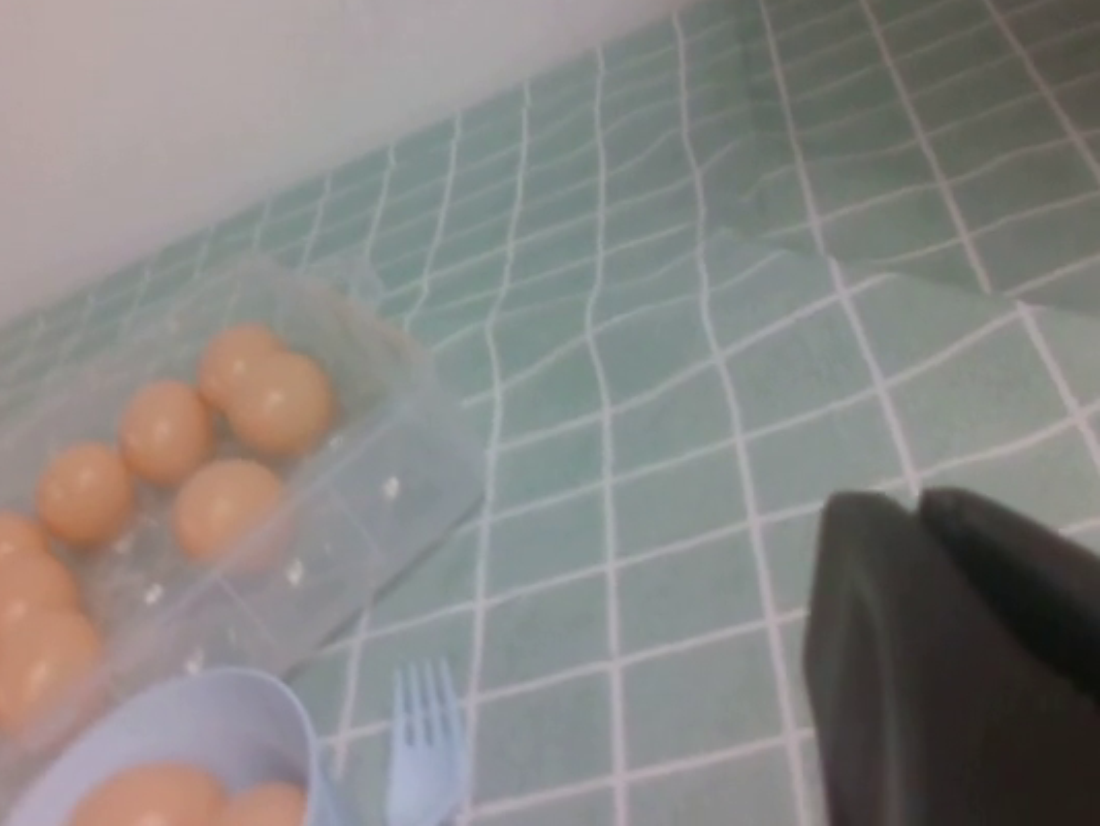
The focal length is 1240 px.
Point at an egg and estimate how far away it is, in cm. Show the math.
Pixel: (166, 432)
Endpoints: (129, 464), (200, 401)
Size in the image = sqrt((200 - 129)**2 + (464 - 401)**2) = 95 px
True size ~ 4.2 cm
Depth = focal length * true size / size in the image = 1240 * 4.2 / 95 = 54.8 cm
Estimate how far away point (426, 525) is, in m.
0.447
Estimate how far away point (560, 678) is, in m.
0.376
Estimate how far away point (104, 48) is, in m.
0.816
